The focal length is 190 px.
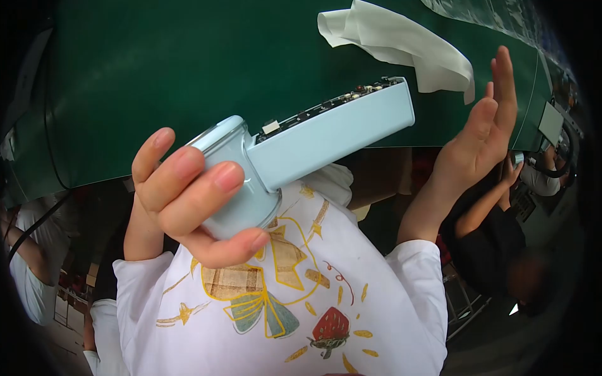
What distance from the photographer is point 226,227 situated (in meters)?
0.092

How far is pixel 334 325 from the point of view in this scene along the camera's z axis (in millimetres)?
143

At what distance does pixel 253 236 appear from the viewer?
0.303ft

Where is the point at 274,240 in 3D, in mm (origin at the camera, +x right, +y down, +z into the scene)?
(-28, 55, 199)

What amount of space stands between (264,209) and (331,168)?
0.824 feet

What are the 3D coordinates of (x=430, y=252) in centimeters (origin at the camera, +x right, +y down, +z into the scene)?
(19.9, 10.1, 23.9)

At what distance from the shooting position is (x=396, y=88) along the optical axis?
0.089m

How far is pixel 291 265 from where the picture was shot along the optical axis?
0.581ft

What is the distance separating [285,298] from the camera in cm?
15.8

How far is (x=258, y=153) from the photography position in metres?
0.094

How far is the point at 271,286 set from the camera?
0.163 meters

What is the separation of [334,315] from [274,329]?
2.19 inches

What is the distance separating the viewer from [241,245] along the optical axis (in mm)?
90

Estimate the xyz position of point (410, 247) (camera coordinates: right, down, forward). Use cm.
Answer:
(16.8, 9.2, 25.2)
